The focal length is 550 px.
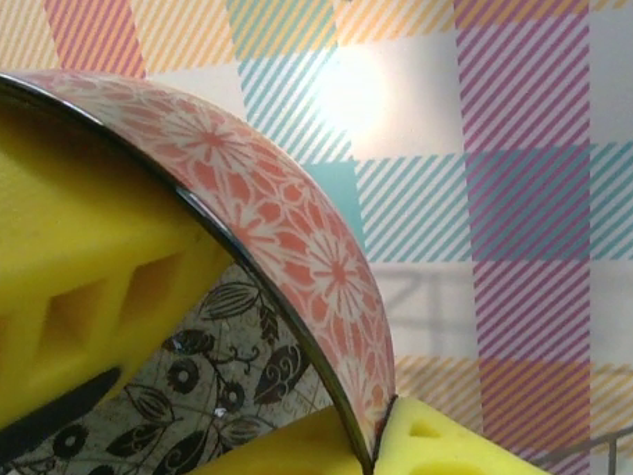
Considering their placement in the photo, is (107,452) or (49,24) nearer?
(107,452)

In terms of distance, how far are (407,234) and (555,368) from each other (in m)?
0.164

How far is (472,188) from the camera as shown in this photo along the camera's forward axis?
0.407 m

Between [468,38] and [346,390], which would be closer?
[346,390]

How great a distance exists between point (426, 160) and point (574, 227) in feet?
0.393

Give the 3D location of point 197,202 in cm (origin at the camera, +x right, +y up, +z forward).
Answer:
(-1.5, 0.4, 6.9)

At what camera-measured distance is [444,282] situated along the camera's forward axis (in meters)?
0.441

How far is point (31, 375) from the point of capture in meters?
0.053

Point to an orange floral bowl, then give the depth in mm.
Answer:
(285, 218), 82 mm

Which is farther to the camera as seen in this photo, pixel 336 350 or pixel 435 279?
pixel 435 279

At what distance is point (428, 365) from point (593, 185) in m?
0.205

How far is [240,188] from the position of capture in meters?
0.078

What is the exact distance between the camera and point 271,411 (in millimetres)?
144

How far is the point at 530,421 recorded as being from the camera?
0.454 meters

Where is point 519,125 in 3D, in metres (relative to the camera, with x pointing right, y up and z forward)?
(0.146, 0.080, 0.379)

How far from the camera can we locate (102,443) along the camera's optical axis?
0.487 ft

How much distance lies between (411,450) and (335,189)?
38.1 centimetres

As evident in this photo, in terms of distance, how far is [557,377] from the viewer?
433 millimetres
